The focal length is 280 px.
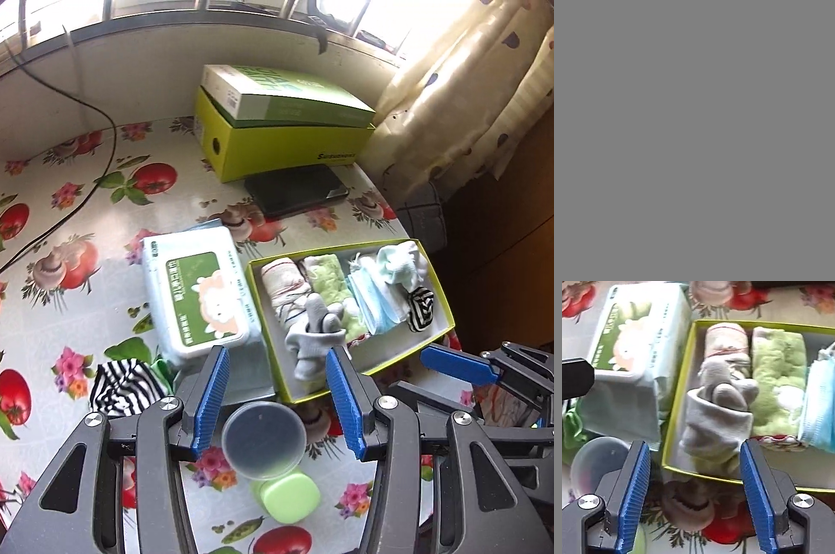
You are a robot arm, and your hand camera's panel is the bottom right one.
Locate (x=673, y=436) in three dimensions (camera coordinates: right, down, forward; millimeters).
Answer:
(-23, 18, 257)

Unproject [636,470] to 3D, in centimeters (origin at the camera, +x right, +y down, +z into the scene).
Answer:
(-2.3, 2.1, 10.4)

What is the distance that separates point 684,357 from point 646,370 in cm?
4.7

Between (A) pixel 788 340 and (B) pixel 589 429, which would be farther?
(B) pixel 589 429

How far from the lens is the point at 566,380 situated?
0.122 m

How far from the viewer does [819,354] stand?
250mm

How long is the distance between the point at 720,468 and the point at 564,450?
0.602 feet

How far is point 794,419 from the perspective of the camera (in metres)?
0.231

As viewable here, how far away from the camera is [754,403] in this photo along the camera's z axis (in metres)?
0.233

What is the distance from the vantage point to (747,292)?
0.317 metres

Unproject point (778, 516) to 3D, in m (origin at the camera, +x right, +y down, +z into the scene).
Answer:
(0.024, 0.030, 0.079)

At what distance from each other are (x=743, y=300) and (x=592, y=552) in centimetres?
31.6

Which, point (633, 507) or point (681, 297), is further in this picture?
point (681, 297)

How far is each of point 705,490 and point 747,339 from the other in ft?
0.502

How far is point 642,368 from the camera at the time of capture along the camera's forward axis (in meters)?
0.238

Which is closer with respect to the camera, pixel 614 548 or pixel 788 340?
pixel 614 548

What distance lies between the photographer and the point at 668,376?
25.6 cm

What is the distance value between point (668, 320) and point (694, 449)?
0.124 m

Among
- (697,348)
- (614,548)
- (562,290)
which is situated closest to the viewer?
(614,548)

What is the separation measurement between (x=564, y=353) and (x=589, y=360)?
12.4cm

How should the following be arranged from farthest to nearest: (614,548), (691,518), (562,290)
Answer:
(562,290) > (691,518) > (614,548)

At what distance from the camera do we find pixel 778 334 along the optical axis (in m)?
0.246

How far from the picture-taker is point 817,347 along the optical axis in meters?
0.259
